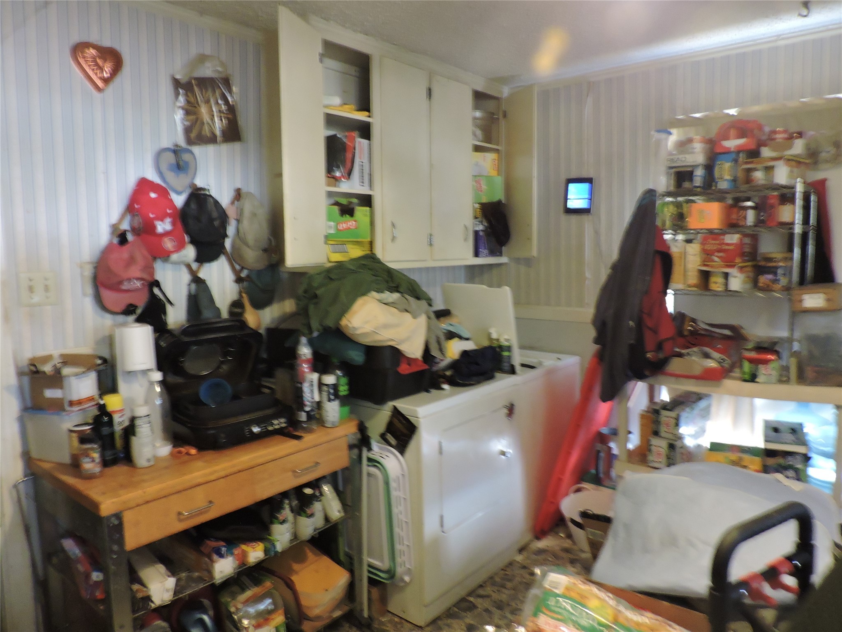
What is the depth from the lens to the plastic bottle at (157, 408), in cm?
198.6
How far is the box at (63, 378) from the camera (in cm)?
199.0
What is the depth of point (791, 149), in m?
2.541
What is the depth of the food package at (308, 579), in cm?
248.2
